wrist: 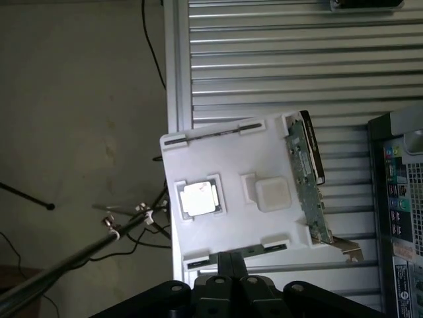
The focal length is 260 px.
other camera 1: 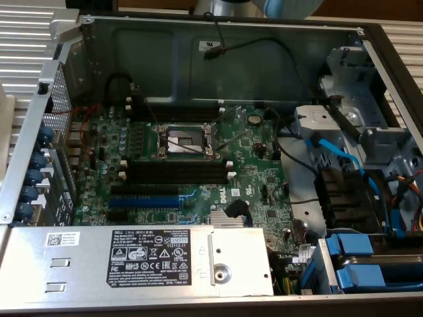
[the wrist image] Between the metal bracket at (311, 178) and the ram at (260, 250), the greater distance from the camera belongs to the ram.
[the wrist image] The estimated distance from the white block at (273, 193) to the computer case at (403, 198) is 22 cm.
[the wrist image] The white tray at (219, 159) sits 38 cm from the camera.
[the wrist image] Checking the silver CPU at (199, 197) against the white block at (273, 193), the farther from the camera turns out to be the silver CPU.
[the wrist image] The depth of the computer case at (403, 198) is 33 cm.
